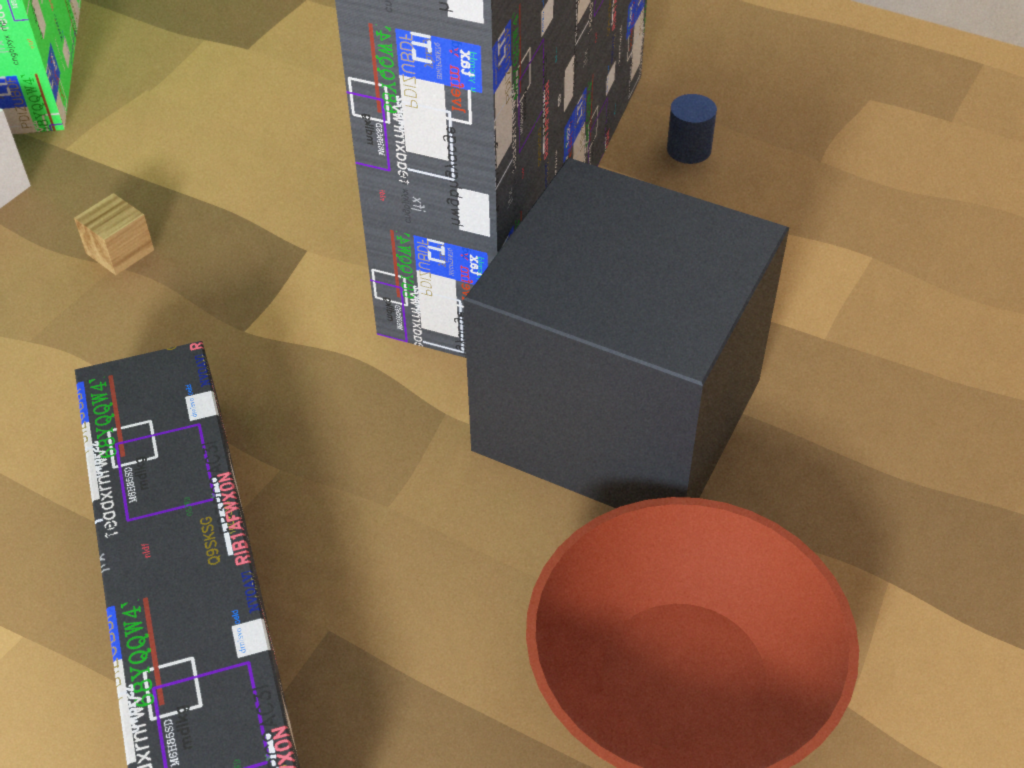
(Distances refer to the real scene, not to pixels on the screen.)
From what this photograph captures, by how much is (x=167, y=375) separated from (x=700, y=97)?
27.2 centimetres

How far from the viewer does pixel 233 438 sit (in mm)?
511

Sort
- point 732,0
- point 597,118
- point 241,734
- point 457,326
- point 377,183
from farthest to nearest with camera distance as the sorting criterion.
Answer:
point 732,0 → point 597,118 → point 457,326 → point 377,183 → point 241,734

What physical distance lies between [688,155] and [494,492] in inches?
7.99

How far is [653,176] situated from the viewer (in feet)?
1.994

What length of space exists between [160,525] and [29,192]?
23.3cm

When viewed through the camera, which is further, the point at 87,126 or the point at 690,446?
the point at 87,126

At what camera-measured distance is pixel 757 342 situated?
48.9 cm

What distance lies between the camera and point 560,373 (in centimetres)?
44.7

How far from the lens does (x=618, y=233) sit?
46.3cm

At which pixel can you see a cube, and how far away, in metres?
(114,234), 0.557 metres

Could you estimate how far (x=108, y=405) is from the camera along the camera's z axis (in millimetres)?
475

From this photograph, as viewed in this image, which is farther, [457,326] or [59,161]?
[59,161]

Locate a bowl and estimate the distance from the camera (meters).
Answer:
(692, 638), 0.448 meters

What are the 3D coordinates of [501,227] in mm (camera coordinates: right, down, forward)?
(-4, -56, 483)

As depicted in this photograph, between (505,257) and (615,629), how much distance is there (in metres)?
0.130

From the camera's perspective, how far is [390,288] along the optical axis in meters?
0.521

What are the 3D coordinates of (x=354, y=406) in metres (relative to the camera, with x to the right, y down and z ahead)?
(-0.061, 0.009, 0.521)

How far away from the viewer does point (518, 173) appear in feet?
1.594
